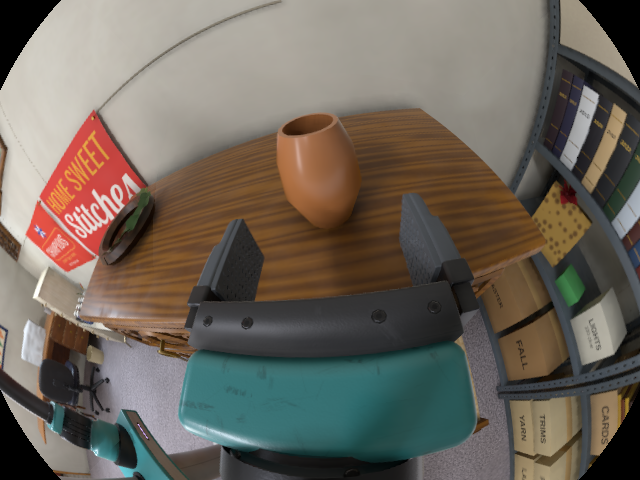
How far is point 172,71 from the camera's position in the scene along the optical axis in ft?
0.924

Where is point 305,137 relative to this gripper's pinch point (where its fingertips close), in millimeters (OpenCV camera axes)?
(-14, -71, 17)

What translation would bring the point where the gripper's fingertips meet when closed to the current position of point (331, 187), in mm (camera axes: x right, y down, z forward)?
(7, -38, 45)

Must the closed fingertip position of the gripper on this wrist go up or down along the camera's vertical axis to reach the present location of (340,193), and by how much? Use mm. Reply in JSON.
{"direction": "up", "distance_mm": 34}

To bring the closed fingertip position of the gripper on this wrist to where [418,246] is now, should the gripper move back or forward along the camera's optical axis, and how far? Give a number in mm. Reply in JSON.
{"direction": "back", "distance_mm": 37}

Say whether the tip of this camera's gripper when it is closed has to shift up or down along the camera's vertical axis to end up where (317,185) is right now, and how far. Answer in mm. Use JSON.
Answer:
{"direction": "up", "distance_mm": 39}

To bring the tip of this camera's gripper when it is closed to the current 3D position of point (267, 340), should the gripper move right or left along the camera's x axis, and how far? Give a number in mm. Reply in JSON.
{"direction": "left", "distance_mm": 19}

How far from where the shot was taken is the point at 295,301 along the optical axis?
0.226 feet

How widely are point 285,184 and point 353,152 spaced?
68mm

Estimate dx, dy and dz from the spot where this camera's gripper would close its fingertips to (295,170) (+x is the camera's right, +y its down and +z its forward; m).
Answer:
(-0.023, -0.050, 0.035)

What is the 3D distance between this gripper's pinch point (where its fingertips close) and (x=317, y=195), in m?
0.059

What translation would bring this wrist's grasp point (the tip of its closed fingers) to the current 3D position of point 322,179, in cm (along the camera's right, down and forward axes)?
(-0.1, -4.3, 3.8)

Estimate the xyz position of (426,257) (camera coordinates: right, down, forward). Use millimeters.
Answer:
(45, 7, 82)

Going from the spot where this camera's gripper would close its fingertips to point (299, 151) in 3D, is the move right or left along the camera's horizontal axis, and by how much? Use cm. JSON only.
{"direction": "left", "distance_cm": 1.9}

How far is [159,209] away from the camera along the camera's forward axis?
0.364 metres

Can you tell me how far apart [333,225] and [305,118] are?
0.115 metres

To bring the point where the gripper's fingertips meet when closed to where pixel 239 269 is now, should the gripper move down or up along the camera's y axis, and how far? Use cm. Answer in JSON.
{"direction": "down", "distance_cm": 2.3}

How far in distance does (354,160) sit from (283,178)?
6.6 centimetres

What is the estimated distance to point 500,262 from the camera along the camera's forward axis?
168 mm

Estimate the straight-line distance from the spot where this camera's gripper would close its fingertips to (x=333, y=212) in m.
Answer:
0.073
